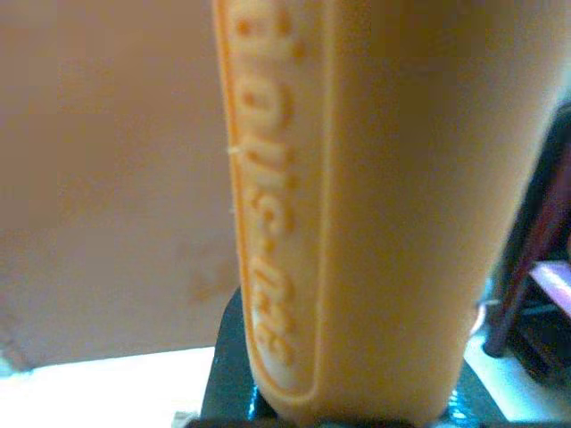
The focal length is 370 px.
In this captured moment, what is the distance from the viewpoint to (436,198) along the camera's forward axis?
4.8cm

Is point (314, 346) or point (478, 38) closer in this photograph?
point (478, 38)

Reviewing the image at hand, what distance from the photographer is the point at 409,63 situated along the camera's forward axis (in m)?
0.041

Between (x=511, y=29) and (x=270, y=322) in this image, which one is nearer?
(x=511, y=29)

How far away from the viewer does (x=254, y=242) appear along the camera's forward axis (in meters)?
0.062

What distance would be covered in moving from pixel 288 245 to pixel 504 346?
109.3 cm

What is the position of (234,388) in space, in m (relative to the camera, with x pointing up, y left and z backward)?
(-0.034, 0.011, -0.071)

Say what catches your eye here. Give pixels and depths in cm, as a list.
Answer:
- pale orange grip (357, 204): 4.9 cm

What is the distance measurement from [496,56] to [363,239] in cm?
2.7

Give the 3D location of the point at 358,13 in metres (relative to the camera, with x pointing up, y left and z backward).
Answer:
(0.022, -0.007, -0.039)

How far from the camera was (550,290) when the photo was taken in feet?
2.410

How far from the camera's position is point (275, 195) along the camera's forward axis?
5.4 cm

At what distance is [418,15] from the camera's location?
3.8 cm

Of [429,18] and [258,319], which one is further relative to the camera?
[258,319]

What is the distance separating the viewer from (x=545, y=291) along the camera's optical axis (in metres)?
0.761

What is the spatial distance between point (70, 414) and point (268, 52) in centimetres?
110.1

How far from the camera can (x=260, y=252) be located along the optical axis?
0.201 feet

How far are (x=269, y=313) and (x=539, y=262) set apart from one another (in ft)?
2.959
